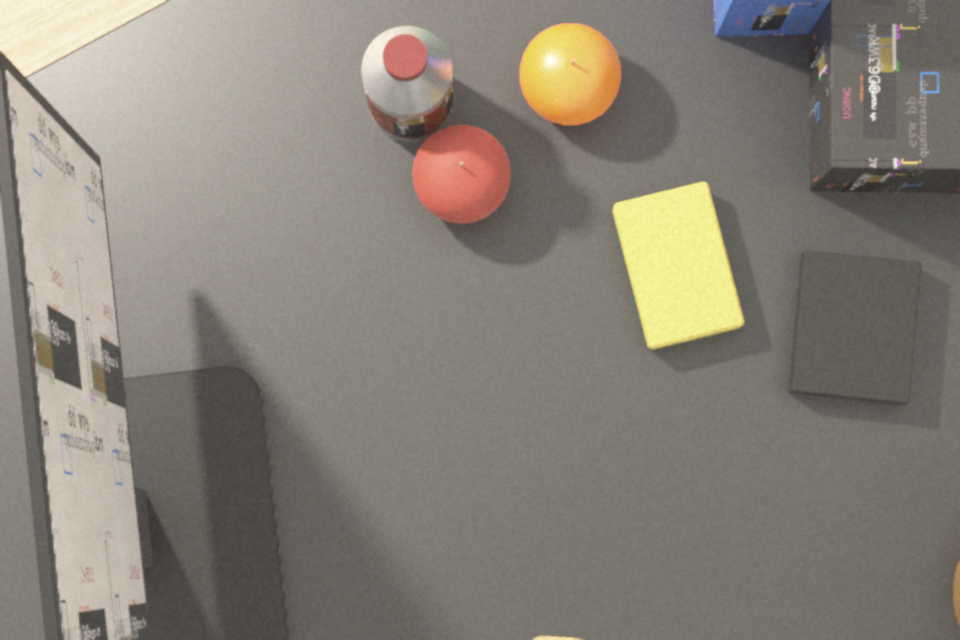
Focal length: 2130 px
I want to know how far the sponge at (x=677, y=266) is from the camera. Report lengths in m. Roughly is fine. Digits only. 1.5
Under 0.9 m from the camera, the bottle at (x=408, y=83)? no
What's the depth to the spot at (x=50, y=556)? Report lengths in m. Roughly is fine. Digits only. 1.1
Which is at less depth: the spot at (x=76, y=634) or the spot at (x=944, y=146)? spot at (x=76, y=634)
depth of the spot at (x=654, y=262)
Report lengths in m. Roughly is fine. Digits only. 1.5
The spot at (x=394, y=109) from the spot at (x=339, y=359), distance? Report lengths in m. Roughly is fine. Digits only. 0.2
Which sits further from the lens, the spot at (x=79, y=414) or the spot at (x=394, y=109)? spot at (x=394, y=109)
